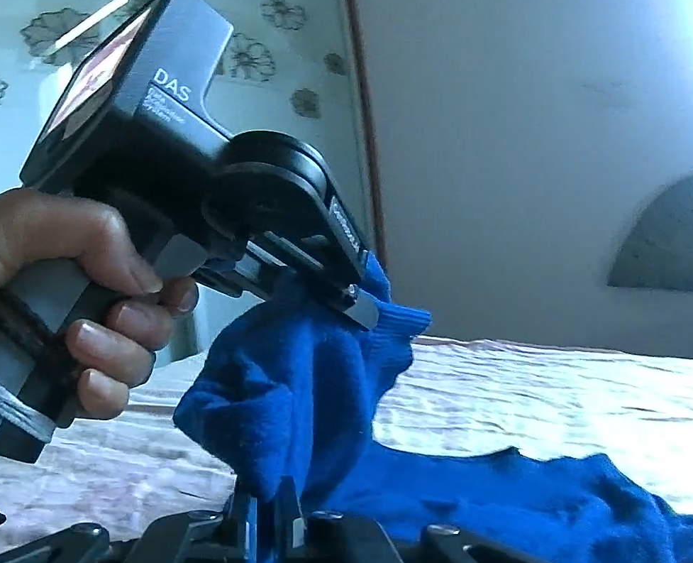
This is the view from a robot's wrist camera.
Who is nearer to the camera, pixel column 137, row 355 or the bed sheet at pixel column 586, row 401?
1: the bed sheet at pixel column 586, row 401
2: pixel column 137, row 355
2
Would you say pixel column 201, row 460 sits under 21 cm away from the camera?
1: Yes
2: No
2
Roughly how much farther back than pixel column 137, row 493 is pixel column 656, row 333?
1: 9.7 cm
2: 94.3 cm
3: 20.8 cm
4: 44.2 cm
2
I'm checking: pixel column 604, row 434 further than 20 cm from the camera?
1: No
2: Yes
2
